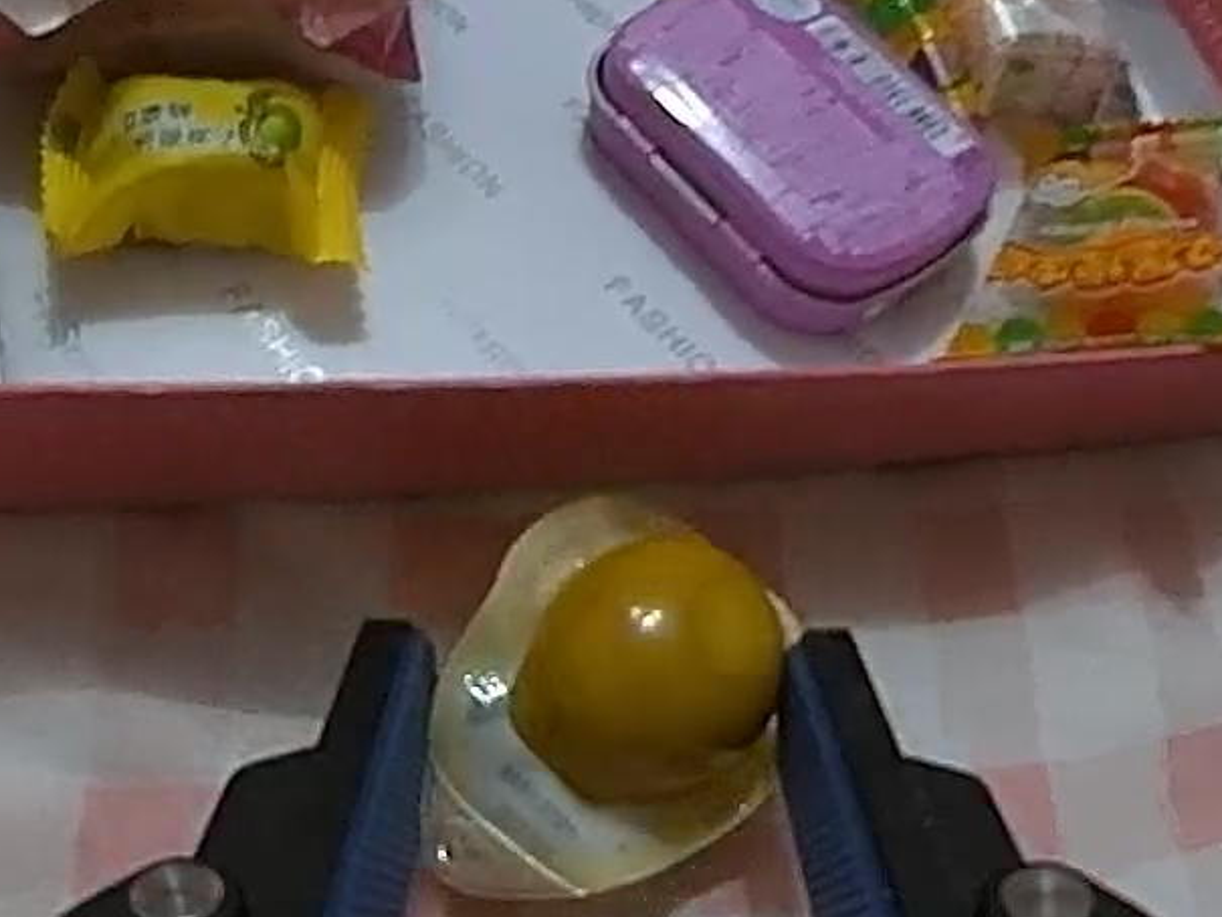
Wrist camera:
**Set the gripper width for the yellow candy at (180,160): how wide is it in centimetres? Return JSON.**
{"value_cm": 2.2}

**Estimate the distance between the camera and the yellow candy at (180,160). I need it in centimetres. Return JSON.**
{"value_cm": 14.9}

